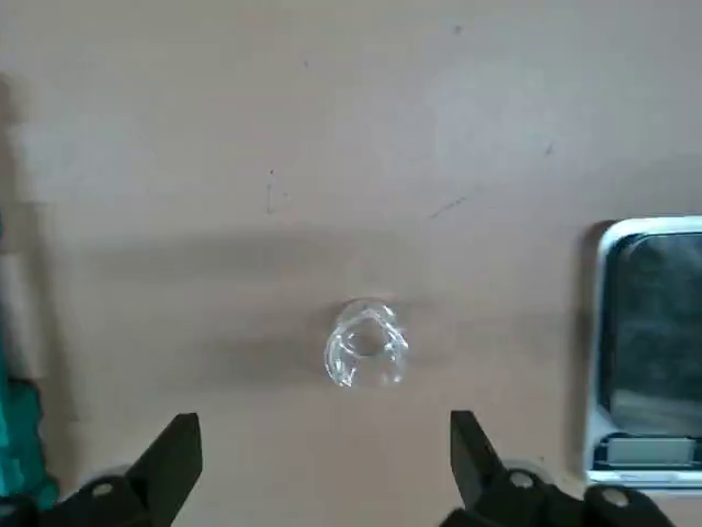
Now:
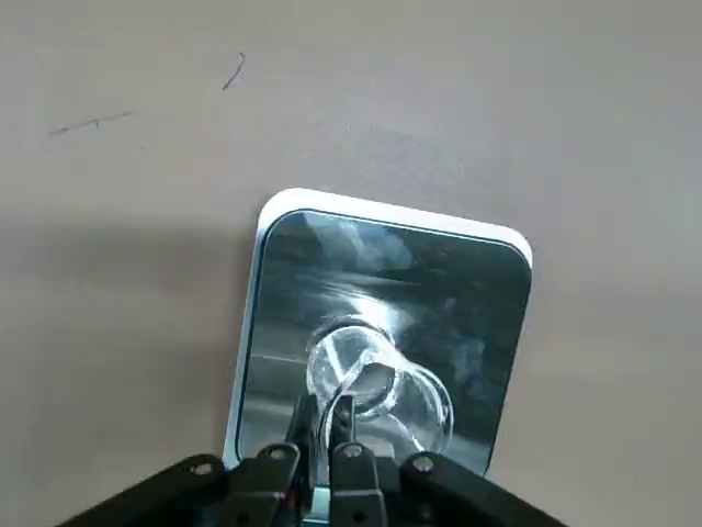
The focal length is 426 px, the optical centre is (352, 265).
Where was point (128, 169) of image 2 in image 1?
[488, 231]
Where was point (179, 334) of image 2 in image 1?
[536, 342]
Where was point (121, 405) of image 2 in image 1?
[500, 400]
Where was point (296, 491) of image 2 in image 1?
on the gripper
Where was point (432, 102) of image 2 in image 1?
out of view
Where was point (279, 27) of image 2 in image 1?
[586, 101]
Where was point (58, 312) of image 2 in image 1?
[450, 341]
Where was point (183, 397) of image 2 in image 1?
[544, 388]
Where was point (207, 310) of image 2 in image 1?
[555, 321]
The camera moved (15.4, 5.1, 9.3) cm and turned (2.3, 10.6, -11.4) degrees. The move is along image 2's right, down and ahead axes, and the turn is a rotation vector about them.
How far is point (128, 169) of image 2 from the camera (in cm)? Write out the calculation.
Same point in image 1: (488, 231)
Lens distortion: small
Without the rotation = (488, 231) rotated by (-2.3, -10.6, 11.4) degrees = (408, 268)
Parallax in x = 408 − 128 = 280 px
Pixels from centre = 408 − 352 = 56 px
Depth = (focal length × move right − pixels from centre × move ahead) ÷ parallax = (426 × 15.4 − 56 × 9.3) ÷ 280 = (6560.4 − 520.8) ÷ 280 = 6039.6 ÷ 280 = 21.6 cm
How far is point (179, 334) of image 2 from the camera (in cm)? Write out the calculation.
Same point in image 1: (536, 342)
Lens distortion: small
Without the rotation = (536, 342) rotated by (-2.3, -10.6, 11.4) degrees = (431, 381)
Parallax in x = 431 − 179 = 252 px
Pixels from centre = 431 − 352 = 79 px
Depth = (focal length × move right − pixels from centre × move ahead) ÷ parallax = (426 × 15.4 − 79 × 9.3) ÷ 252 = (6560.4 − 734.7) ÷ 252 = 5825.7 ÷ 252 = 23.1 cm
